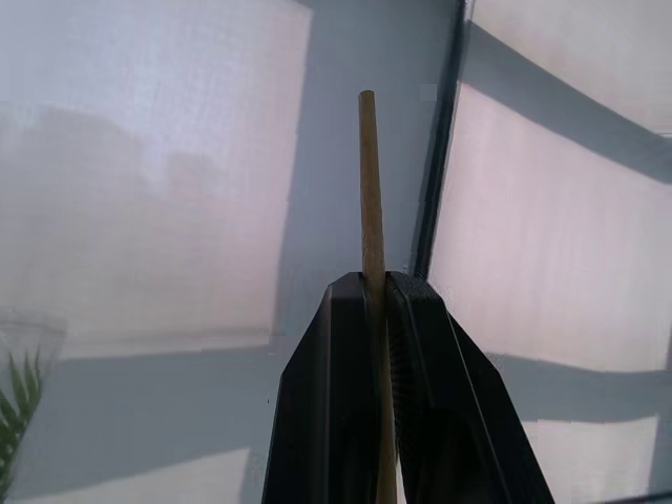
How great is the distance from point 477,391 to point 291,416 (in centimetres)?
2.8

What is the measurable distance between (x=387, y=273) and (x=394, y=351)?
0.076 feet

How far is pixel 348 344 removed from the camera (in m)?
0.066

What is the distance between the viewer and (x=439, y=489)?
0.206 ft

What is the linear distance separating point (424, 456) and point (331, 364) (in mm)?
21

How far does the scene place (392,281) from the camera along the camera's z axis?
0.088 meters

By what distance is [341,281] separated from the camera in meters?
0.087

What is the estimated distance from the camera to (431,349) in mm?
67

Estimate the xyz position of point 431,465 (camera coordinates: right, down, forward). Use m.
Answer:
(0.015, 0.033, 0.065)

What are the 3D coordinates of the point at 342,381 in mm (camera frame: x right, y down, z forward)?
(1, 19, 61)

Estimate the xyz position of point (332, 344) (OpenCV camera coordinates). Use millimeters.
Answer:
(-1, 14, 66)

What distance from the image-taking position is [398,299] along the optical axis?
0.076 m

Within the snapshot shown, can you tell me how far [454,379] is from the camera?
0.064 meters

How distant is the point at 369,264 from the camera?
99 millimetres

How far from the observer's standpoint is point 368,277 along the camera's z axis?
93 millimetres

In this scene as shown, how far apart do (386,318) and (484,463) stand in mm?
32

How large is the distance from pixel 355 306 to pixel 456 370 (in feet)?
0.067
